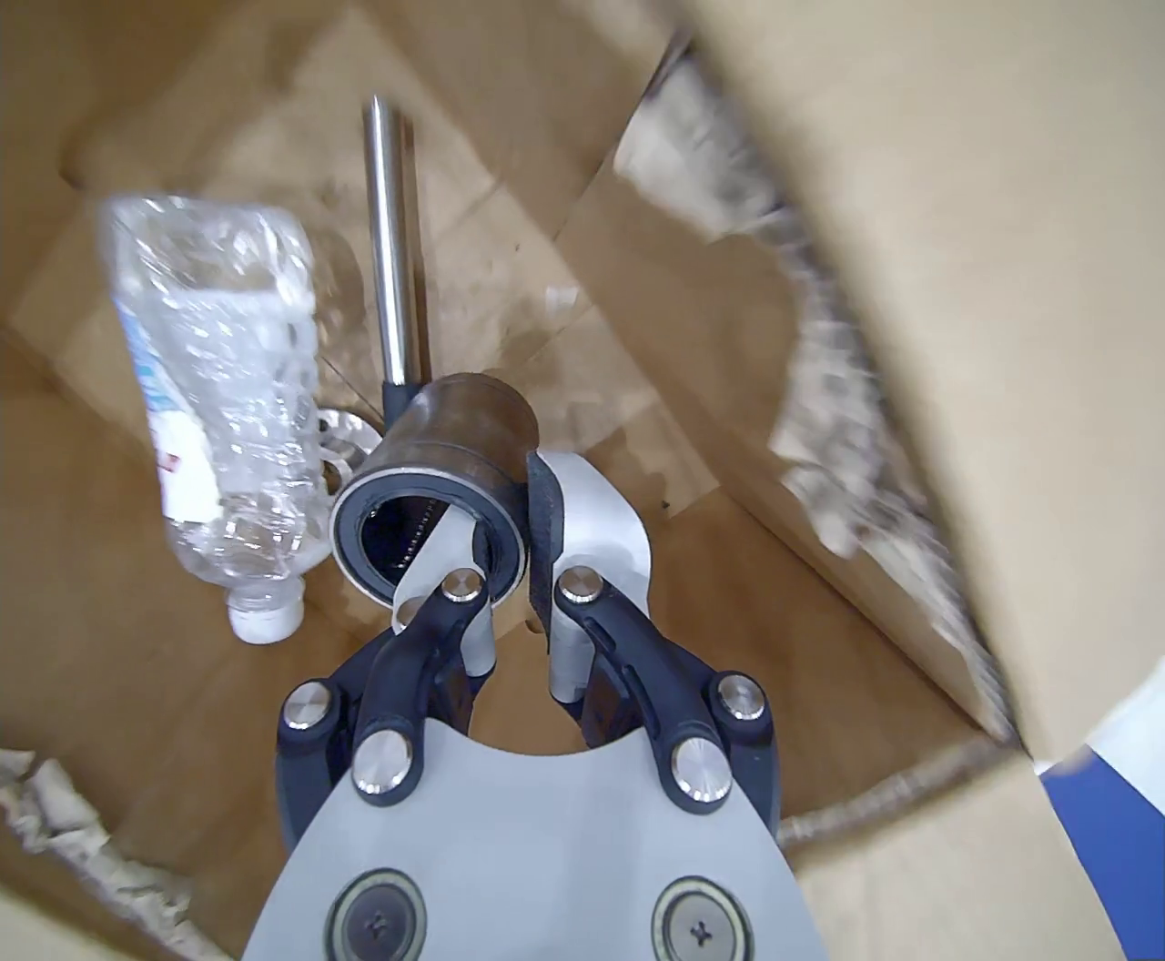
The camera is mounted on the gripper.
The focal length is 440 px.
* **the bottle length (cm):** 17
